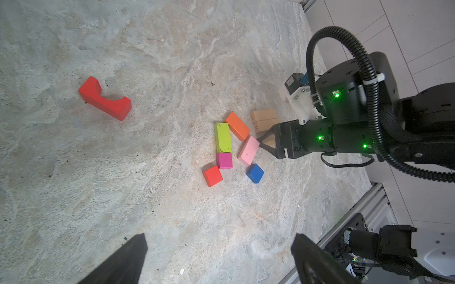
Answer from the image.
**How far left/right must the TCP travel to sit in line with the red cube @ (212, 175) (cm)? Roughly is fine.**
left 1

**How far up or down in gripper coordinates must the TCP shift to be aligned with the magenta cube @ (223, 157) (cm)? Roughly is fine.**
down 7

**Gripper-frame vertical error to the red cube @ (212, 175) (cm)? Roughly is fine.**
down 9

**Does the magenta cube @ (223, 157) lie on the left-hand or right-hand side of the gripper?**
right

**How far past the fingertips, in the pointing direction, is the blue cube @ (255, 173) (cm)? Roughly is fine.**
23

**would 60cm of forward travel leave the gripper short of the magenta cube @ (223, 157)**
No

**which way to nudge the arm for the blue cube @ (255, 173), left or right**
right

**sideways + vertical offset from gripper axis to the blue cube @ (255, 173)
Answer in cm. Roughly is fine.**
right 8, down 11

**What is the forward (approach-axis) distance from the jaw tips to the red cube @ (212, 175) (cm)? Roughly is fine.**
19

